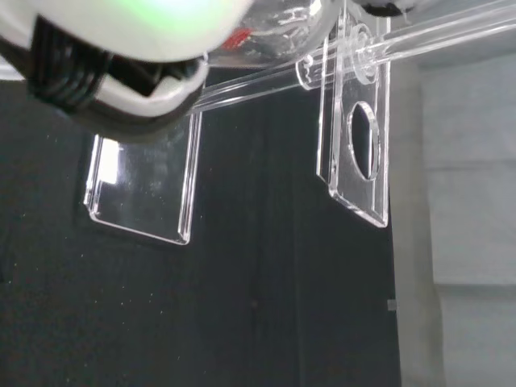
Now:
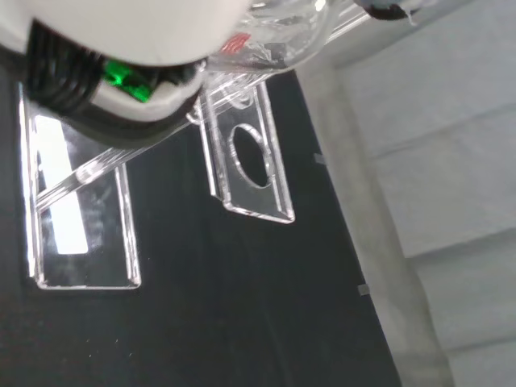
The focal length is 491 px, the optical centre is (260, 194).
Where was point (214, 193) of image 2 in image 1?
[318, 173]
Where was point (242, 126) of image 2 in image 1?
[362, 104]
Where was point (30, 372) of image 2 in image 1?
[60, 306]
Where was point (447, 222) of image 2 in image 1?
[489, 258]
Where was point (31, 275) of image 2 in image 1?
[86, 202]
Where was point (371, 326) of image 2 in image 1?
[389, 344]
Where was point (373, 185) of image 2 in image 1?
[423, 200]
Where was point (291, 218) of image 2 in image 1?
[384, 223]
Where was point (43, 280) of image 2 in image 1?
[96, 211]
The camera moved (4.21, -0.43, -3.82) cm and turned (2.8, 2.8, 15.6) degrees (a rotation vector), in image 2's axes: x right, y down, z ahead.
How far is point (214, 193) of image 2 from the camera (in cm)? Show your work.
Same point in image 1: (318, 173)
Lens distortion: small
Without the rotation = (318, 173) rotated by (-2.8, -2.8, -15.6) degrees = (290, 185)
Parallax in x = 290 - 214 = 76 px
Pixels from centre = 290 - 260 = 30 px
Depth = (focal length * move right - pixels from centre * move ahead) / parallax = (491 * 4.21 - 30 * (-3.82)) / 76 = (2067.11 - (-114.6)) / 76 = 2181.71 / 76 = 28.7 cm
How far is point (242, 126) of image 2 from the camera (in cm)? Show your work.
Same point in image 1: (362, 104)
Lens distortion: small
Without the rotation = (362, 104) rotated by (-2.8, -2.8, -15.6) degrees = (313, 108)
Parallax in x = 313 - 242 = 71 px
Pixels from centre = 313 - 260 = 53 px
Depth = (focal length * move right - pixels from centre * move ahead) / parallax = (491 * 4.21 - 53 * (-3.82)) / 71 = (2067.11 - (-202.46)) / 71 = 2269.57 / 71 = 32.0 cm
